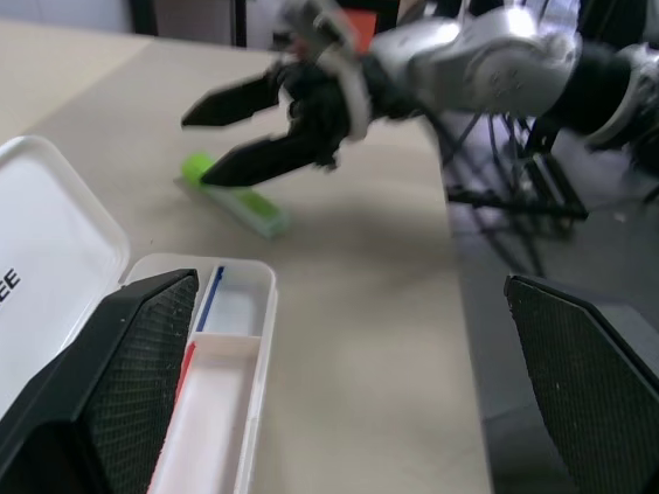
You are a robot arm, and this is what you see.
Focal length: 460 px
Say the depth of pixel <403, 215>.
around 0.359 m
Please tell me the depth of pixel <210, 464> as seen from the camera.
around 0.190 m
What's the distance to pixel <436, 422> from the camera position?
around 0.221 m
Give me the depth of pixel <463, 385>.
around 0.239 m
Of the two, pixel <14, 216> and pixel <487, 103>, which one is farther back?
pixel <487, 103>
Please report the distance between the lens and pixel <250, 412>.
around 0.204 m
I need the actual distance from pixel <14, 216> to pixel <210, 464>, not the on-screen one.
around 0.139 m
